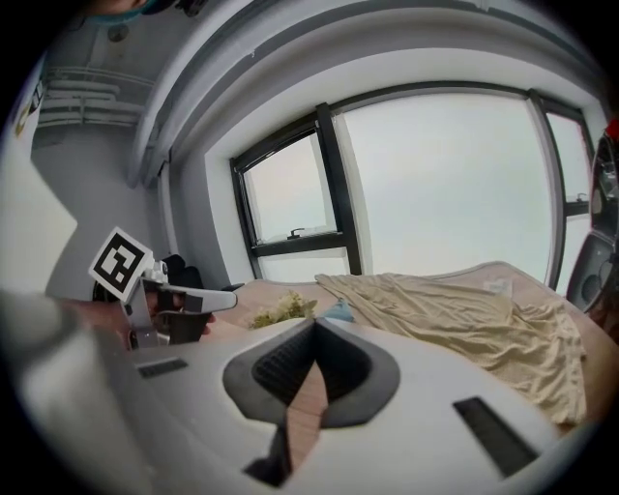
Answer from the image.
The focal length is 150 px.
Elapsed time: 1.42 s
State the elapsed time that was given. The elapsed time is 1.42 seconds.
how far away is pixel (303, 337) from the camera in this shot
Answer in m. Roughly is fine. 0.09 metres.
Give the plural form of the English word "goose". The plural of "goose" is "geese".
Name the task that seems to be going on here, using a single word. Tidying
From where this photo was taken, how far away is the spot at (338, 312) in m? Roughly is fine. 0.34 metres.
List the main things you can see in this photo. There is a gripper, a black-and-white square marker, a pale yellow cloth, some yellowish flowers, a small blue object, windows and ceiling pipes.
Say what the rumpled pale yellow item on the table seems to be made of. It seems to be made of thin, soft fabric.
